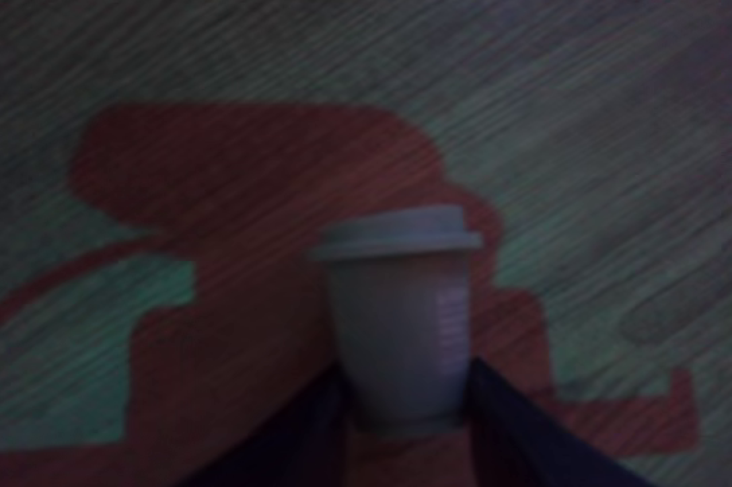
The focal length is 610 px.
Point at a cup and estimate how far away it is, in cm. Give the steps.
Pixel: (398, 263)
Opposite edges: (388, 213), (432, 433)
Apparent size = sqrt((432 - 388)^2 + (433 - 213)^2) = 224 px
Physical size: about 4.2 cm
Distance from the camera = focal length * physical size / apparent size = 610 * 4.2 / 224 = 11.4 cm
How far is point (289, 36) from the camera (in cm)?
16.3
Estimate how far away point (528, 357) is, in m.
0.155
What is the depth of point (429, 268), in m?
0.107
